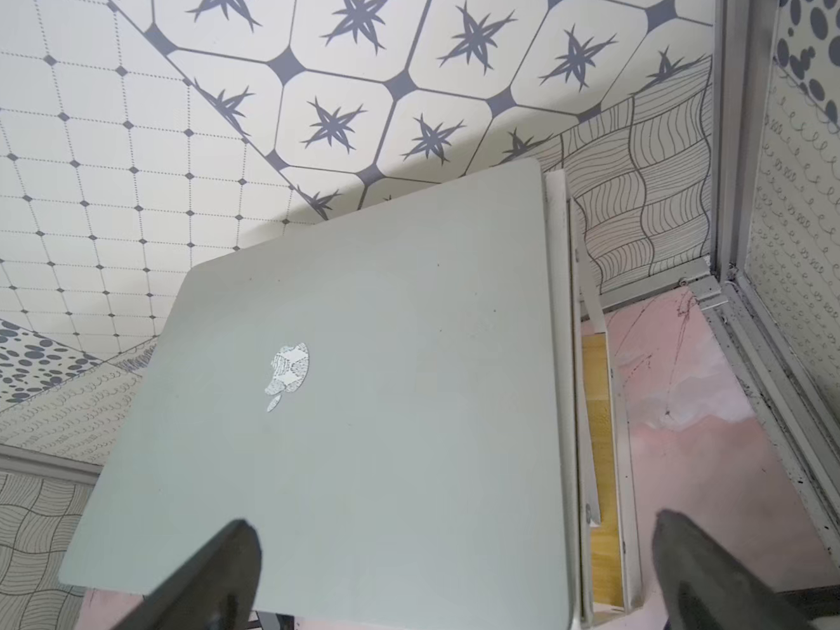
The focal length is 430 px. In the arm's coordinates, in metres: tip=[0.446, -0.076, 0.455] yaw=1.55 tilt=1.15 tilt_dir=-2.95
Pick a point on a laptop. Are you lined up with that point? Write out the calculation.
Laptop: pixel (345, 410)
Going straight down, the gripper lands at: (541, 575)
Error right in the picture ≈ -0.092 m
Error up in the picture ≈ 0.069 m
Picture right, in the arm's axes = (cos(yaw), sin(yaw)) = (cos(1.55), sin(1.55)) = (0.021, 1.000)
Picture up, in the arm's axes = (-sin(yaw), cos(yaw)) = (-1.000, 0.021)
Move = error right × picture right + error up × picture up = -0.092 × (0.021, 1.000) + 0.069 × (-1.000, 0.021) = (-0.071, -0.091) m
Target = tip + move = (0.446, -0.076) + (-0.071, -0.091) = (0.375, -0.167) m
Length of the move = √((-0.071)² + (-0.091)²) = 0.115 m
Lined up (within 0.02 m)? 0.115 ≥ 0.02, so no
